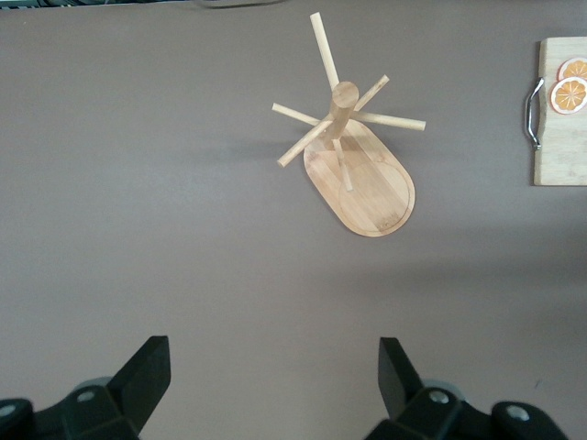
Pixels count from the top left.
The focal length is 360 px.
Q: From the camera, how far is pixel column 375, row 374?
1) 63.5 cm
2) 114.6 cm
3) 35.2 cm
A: 1
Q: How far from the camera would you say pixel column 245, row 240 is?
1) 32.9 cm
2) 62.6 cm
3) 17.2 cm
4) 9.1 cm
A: 2
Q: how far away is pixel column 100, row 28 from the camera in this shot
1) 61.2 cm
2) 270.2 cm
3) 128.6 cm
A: 1
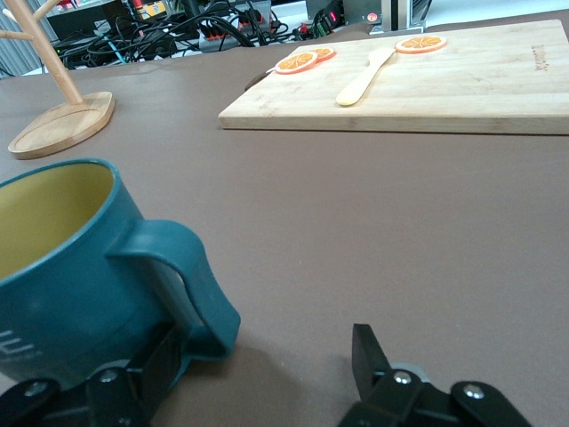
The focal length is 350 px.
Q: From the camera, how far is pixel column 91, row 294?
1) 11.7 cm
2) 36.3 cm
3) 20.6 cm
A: 1
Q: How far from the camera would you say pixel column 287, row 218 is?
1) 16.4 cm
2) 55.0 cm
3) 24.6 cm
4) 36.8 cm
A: 3
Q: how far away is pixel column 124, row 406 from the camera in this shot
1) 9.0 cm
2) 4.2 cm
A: 1
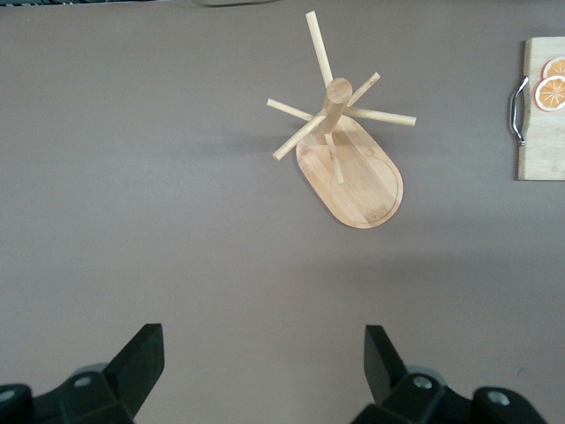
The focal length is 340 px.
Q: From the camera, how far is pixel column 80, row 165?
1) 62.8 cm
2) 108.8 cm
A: 1
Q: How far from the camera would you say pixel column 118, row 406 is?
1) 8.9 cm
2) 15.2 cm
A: 1
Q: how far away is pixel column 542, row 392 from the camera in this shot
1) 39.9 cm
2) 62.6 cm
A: 2
